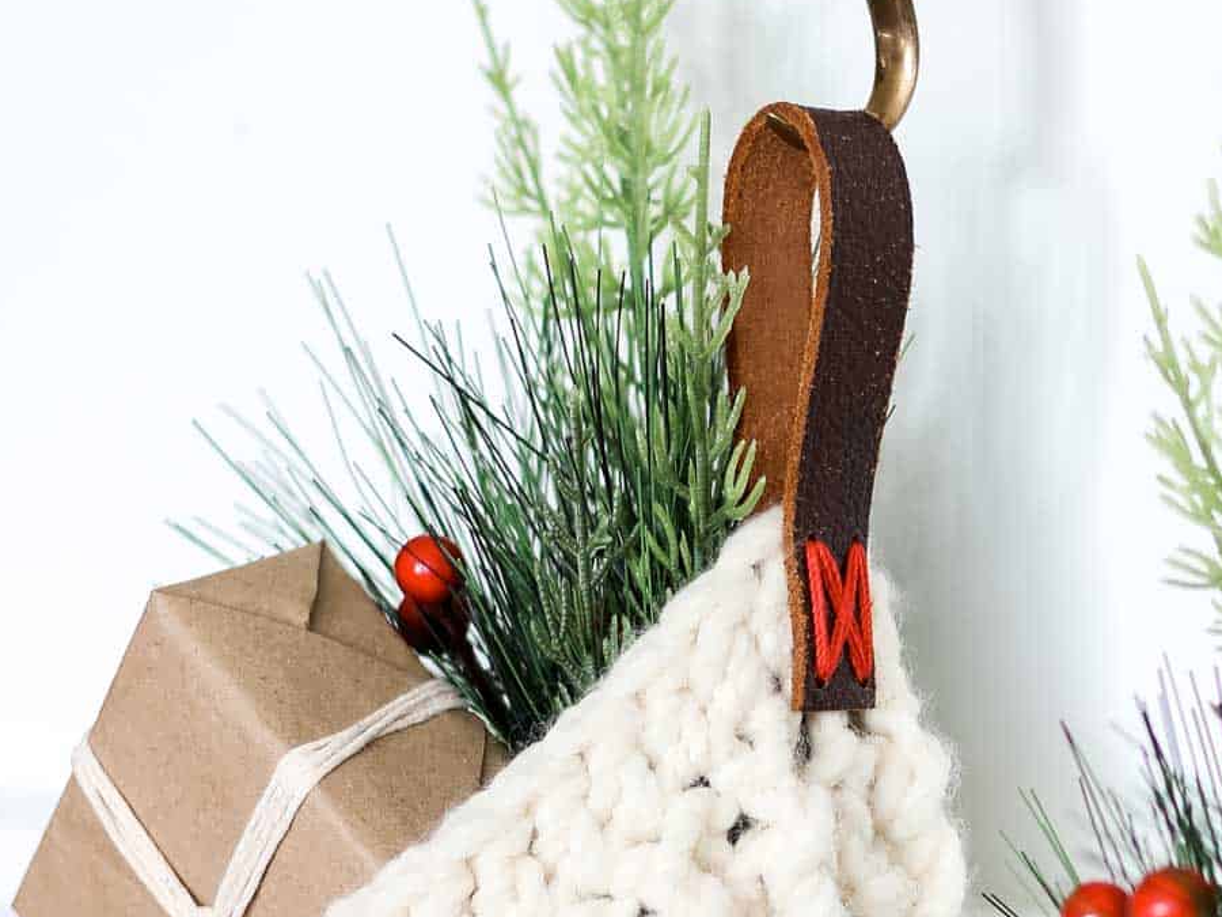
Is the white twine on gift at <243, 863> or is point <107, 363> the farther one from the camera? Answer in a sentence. Point <107, 363> is the more distant one.
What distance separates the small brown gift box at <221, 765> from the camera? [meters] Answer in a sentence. The depth is 0.590 meters.
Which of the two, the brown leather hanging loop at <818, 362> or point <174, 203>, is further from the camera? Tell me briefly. Looks like point <174, 203>.
